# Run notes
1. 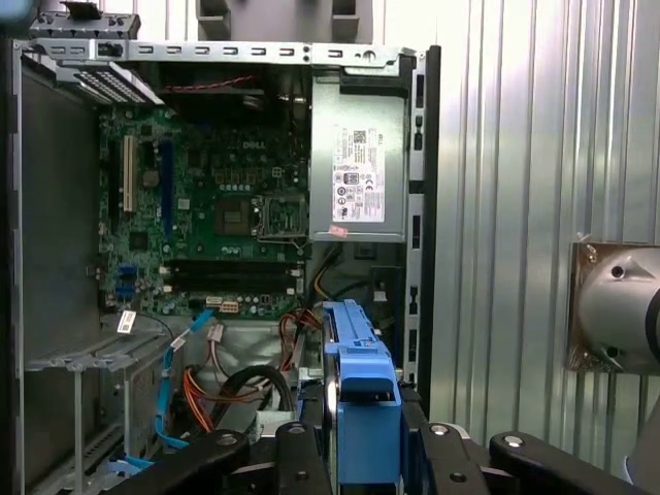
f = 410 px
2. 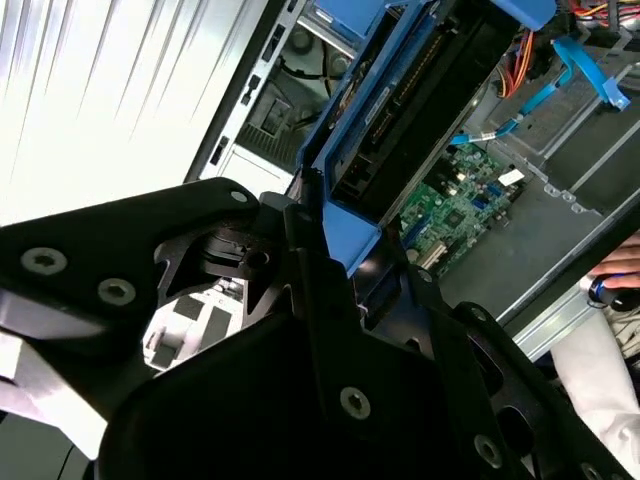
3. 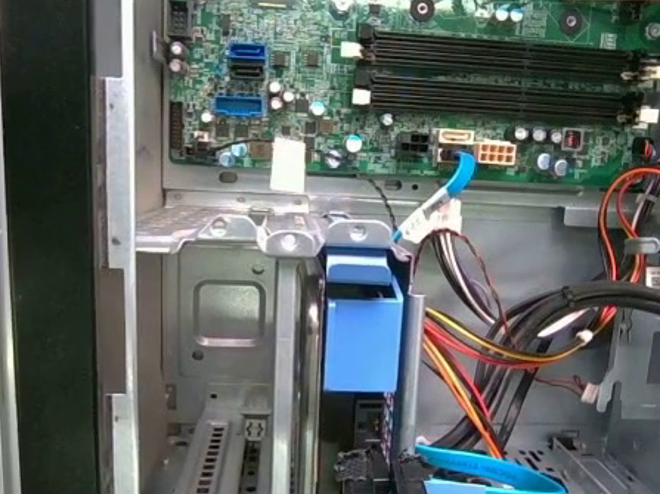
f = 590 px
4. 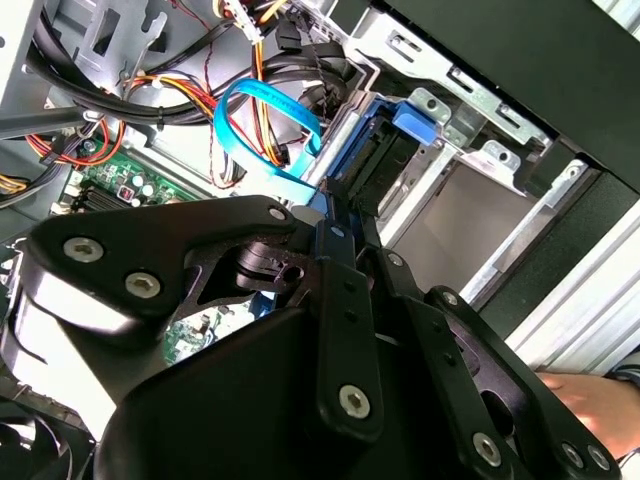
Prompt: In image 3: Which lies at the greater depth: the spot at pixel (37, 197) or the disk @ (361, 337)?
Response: The disk @ (361, 337).

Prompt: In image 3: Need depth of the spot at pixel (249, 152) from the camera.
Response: 29.0cm.

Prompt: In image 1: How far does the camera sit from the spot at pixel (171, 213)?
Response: 47.3cm.

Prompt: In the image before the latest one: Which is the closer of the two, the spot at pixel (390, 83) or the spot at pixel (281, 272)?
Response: The spot at pixel (281, 272).

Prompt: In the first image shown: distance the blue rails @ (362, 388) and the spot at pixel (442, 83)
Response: 44.8cm.

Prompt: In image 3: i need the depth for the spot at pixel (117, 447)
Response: 15.0cm.

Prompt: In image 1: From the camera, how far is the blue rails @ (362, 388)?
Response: 13.6cm.

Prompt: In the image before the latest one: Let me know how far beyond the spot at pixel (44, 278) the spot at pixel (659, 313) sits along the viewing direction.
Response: 10.9cm.

